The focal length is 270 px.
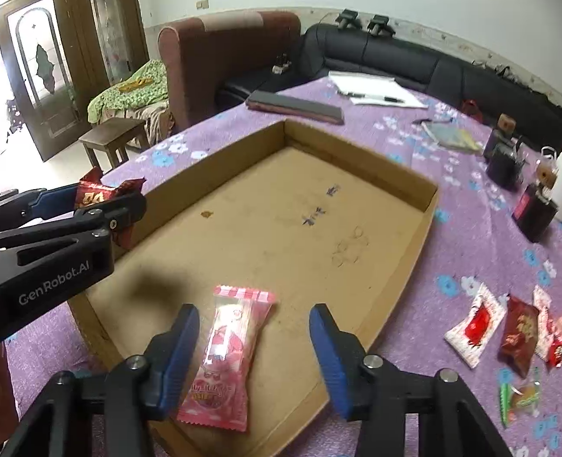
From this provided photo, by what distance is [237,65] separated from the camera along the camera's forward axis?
4.143 ft

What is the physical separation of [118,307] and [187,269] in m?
0.066

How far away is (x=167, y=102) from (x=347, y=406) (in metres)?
1.807

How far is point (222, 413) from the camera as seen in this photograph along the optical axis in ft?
0.395

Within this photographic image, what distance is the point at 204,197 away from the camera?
0.865 ft

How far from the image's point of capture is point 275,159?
1.029ft

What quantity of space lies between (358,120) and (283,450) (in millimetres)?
449

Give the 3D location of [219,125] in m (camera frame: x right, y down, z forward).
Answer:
(-0.088, -0.154, 0.368)

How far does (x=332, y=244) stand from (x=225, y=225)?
0.314ft

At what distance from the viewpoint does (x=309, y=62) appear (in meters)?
1.370

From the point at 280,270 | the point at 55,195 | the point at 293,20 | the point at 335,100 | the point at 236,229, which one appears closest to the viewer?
the point at 55,195

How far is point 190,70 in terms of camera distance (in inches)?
42.50

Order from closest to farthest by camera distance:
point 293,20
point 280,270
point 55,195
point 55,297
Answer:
point 55,297 → point 55,195 → point 280,270 → point 293,20

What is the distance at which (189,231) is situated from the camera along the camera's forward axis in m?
0.230

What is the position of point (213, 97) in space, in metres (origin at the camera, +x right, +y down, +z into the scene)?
(-0.345, -0.714, 1.280)

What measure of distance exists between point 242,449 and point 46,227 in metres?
0.156

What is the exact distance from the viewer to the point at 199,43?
3.323 feet

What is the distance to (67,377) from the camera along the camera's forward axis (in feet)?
0.171

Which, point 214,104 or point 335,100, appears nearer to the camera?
point 335,100

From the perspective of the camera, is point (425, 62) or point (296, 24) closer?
point (425, 62)

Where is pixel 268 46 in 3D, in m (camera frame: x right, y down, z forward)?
(-0.045, -1.105, 1.346)

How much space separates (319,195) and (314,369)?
169 millimetres

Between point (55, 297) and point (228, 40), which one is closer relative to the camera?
point (55, 297)
